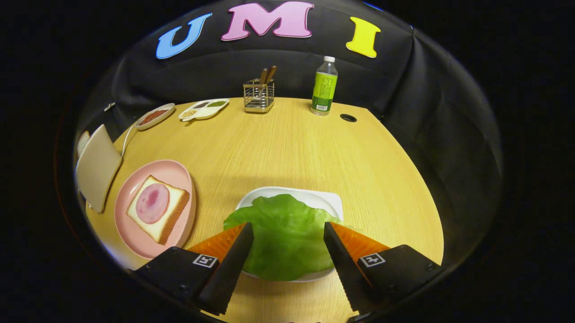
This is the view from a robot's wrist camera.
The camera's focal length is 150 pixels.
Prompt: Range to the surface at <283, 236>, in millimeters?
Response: Maybe 139 millimeters.

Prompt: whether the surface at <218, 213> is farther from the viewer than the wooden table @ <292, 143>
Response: No.

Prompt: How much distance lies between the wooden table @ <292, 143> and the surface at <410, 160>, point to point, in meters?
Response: ~0.324 meters

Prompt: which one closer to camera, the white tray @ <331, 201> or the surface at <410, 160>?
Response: The white tray @ <331, 201> is the nearer one.

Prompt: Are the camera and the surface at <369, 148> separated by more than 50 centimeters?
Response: No.

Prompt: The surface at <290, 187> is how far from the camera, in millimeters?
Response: Around 225 millimeters.

